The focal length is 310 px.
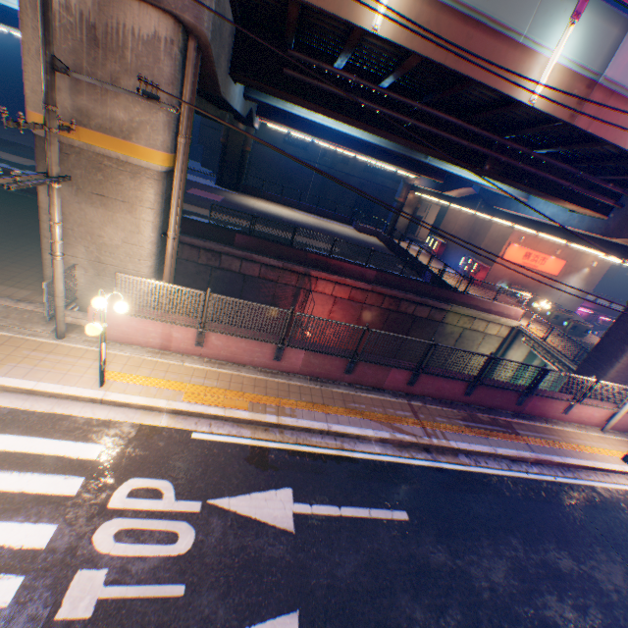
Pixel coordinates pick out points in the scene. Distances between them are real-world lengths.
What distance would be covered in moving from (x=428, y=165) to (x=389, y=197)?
33.8 metres

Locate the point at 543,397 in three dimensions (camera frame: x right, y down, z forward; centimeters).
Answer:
(868, 318, 1190)

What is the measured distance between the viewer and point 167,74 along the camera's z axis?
7.43 meters

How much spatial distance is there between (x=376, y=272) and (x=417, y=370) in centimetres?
1109

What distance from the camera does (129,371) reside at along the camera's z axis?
8.11 m

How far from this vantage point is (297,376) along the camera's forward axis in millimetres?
9984

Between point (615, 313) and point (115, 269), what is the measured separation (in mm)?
53926

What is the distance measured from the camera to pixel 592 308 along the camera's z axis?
39219mm

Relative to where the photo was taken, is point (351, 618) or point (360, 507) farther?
point (360, 507)

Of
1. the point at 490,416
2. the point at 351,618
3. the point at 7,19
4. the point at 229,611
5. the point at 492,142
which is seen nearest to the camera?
the point at 229,611

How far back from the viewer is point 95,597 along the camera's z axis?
4.50 metres

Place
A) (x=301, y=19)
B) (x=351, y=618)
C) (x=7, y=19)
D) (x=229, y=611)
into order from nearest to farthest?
(x=229, y=611)
(x=351, y=618)
(x=301, y=19)
(x=7, y=19)

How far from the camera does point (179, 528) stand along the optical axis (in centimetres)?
556

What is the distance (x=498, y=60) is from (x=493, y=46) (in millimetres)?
382

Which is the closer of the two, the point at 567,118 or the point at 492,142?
the point at 567,118

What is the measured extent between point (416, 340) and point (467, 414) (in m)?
3.79

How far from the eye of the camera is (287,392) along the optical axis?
9.21 metres

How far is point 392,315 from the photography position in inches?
862

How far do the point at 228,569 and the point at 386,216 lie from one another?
172ft

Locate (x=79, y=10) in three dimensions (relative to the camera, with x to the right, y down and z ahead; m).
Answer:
(-5.02, -6.51, 6.73)

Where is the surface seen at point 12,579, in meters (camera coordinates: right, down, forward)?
(-4.24, 3.73, 4.41)

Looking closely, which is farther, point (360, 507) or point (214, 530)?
point (360, 507)

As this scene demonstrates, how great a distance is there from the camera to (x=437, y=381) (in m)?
10.9
